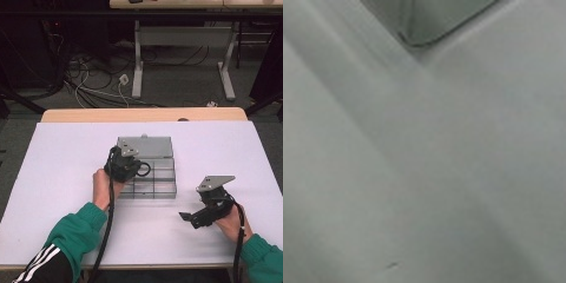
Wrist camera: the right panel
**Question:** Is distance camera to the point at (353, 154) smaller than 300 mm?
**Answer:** Yes.

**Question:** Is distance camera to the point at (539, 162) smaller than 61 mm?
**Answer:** No.

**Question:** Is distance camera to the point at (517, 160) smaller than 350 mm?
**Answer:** Yes.

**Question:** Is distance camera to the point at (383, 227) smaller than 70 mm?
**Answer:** No.

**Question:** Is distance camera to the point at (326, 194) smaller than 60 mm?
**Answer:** No.

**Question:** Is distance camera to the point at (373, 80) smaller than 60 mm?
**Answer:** No.

